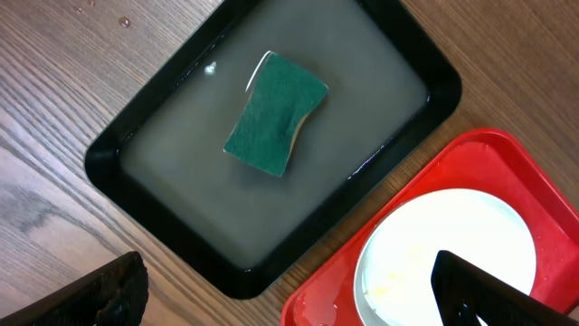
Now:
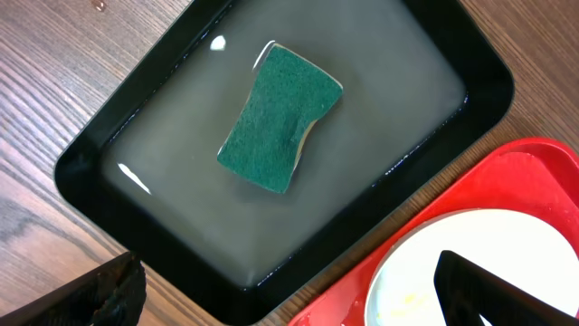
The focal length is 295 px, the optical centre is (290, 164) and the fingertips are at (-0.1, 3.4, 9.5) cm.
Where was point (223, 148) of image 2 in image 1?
[230, 138]
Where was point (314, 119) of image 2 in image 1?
[305, 114]
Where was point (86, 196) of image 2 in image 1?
[109, 181]
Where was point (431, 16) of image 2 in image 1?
[395, 31]
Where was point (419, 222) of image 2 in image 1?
[397, 203]
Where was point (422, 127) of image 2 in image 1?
[393, 121]
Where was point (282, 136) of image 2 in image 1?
[278, 128]
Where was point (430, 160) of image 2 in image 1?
[401, 148]
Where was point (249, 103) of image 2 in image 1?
[251, 100]
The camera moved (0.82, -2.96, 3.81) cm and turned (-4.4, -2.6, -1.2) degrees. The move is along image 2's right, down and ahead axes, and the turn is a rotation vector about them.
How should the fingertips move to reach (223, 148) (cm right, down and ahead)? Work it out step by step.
Same point in image 1: (230, 138)
Lens distortion: small
Without the rotation = (230, 138) rotated by (4.4, 2.6, 1.2) degrees = (244, 114)
Shift in y = 114 − 148 = -34 px
Pixels from centre = 114 − 164 = -50 px
Depth = (focal length × move down − pixels from centre × move ahead) / shift = (295 × (-2.96) − (-50) × 3.81) / (-34) = (-873.2 − (-190.5)) / (-34) = -682.7 / (-34) = 20.1 cm
Right of the camera = (x − centre x) × depth / focal length = (223 − 290) × 20.1 / 295 = -4.6 cm
Down from the camera = (y − centre y) × depth / focal length = (148 − 164) × 20.1 / 295 = -1.1 cm
From the fingertips = (right, down, depth) − fingertips = (-4.6, -1.1, 20.1) − (-0.1, 3.4, 9.5) = (-4.5, -4.5, 10.6) cm
Between the fingers? no
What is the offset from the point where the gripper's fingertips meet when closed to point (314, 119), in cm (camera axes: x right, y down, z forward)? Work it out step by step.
Same point in image 1: (305, 114)
Lens distortion: small
Without the rotation = (305, 114) rotated by (4.4, 2.6, 1.2) degrees = (320, 91)
Shift in y = 91 − 119 = -28 px
Pixels from centre = 91 − 164 = -73 px
Depth = (focal length × move down − pixels from centre × move ahead) / shift = (295 × (-2.96) − (-73) × 3.81) / (-28) = (-873.2 − (-278.13)) / (-28) = -595.07 / (-28) = 21.3 cm
Right of the camera = (x − centre x) × depth / focal length = (314 − 290) × 21.3 / 295 = 1.7 cm
Down from the camera = (y − centre y) × depth / focal length = (119 − 164) × 21.3 / 295 = -3.2 cm
From the fingertips = (right, down, depth) − fingertips = (1.7, -3.2, 21.3) − (-0.1, 3.4, 9.5) = (1.8, -6.6, 11.8) cm
Between the fingers? no
